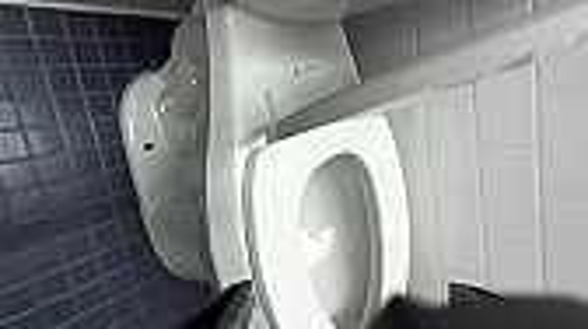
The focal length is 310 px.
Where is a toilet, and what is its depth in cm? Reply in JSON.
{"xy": [274, 211], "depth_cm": 36.1}
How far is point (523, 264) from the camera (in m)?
0.507
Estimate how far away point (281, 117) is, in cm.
38.5
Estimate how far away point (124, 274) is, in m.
0.671
